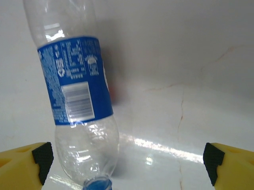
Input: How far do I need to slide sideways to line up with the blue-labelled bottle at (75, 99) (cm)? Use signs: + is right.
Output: -4.6
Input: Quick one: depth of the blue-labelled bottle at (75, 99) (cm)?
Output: 13.7
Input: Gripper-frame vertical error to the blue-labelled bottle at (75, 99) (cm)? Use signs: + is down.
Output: -0.8
